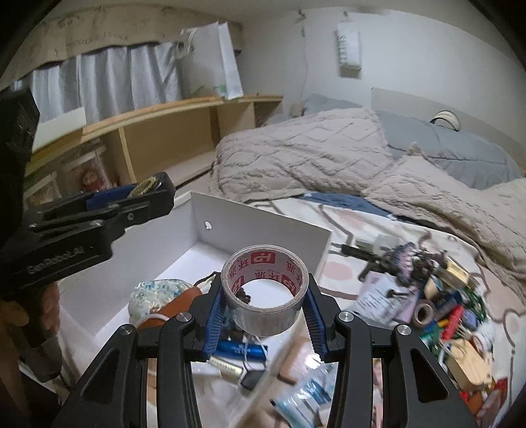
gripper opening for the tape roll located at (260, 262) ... 4 cm.
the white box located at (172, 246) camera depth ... 35 cm.
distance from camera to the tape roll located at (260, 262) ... 12 cm.
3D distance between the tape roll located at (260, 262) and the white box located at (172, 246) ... 28 cm.
